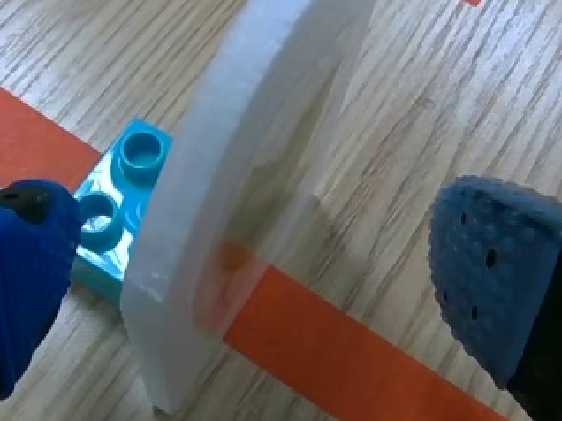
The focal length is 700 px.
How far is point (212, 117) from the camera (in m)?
0.077
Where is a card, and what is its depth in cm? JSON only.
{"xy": [248, 170], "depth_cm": 8.6}
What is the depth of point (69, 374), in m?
0.141
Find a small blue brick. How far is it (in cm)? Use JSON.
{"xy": [126, 207], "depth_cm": 13.5}
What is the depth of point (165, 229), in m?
0.081
